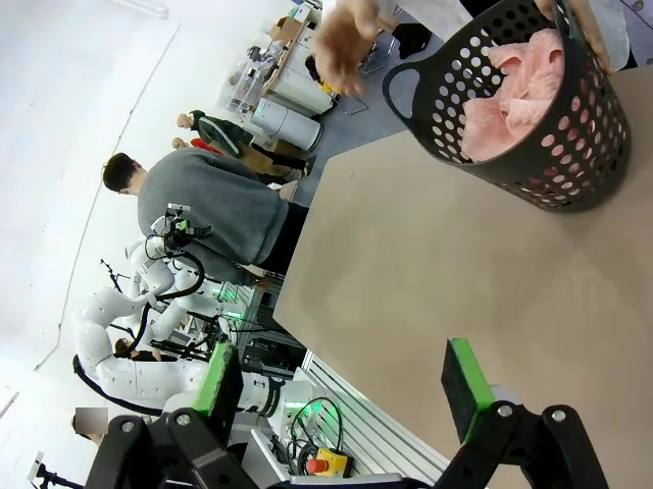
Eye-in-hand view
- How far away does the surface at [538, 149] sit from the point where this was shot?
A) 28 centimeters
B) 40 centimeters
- A
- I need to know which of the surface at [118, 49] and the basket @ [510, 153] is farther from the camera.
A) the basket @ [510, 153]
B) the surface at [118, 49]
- B
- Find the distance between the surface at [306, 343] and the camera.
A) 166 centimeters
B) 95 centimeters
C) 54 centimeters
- B
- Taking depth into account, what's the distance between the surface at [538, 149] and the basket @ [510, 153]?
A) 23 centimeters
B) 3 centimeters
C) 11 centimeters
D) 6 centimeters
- B
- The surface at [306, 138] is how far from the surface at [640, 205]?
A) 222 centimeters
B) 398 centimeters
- B
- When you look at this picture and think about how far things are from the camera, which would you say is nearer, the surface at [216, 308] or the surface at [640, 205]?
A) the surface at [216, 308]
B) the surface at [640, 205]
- B
